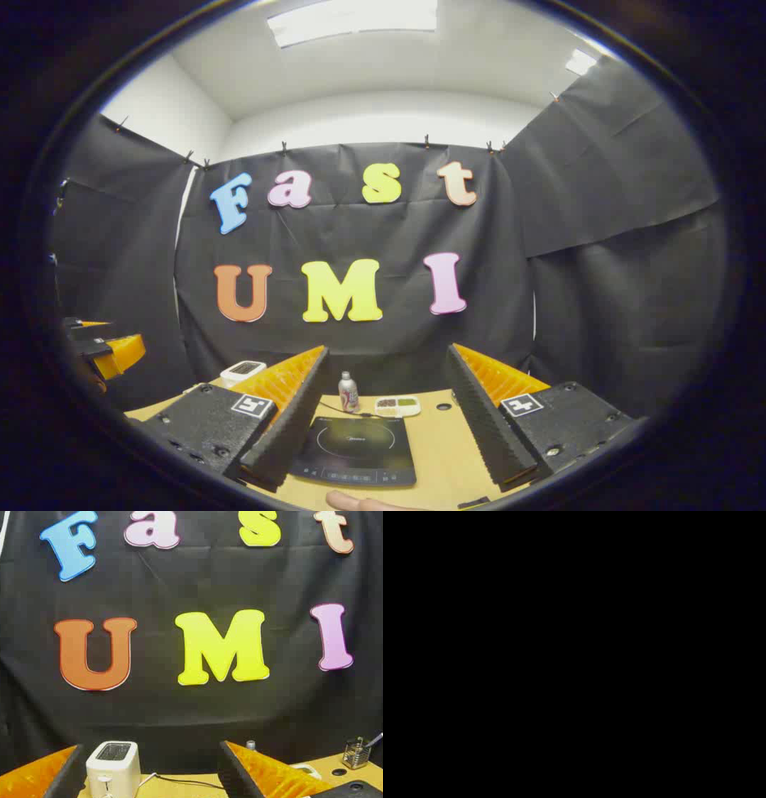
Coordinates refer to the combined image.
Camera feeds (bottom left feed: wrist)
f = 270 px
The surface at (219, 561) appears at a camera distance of thirty-seven inches.
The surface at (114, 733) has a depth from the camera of thirty-five inches.
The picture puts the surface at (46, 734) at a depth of thirty-three inches.
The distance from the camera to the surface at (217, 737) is thirty-six inches.
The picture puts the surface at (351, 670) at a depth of thirty-seven inches.
